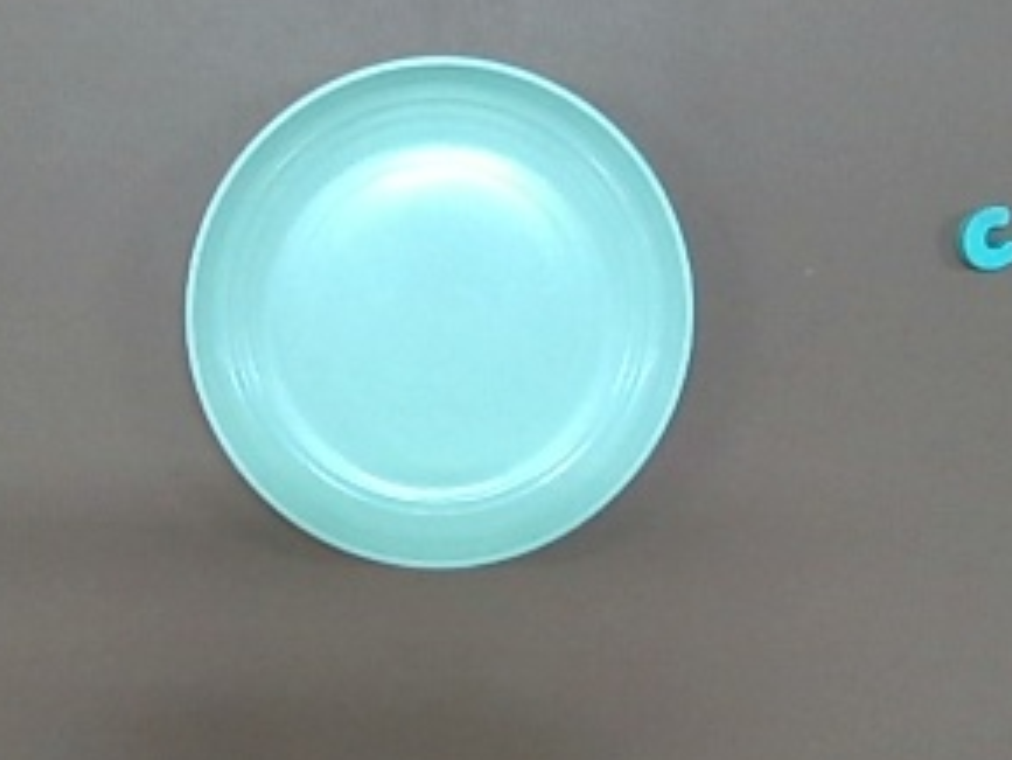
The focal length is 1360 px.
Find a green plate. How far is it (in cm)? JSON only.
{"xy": [442, 292], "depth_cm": 54.5}
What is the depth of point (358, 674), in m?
0.590
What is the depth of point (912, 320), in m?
0.558
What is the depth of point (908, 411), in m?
0.568
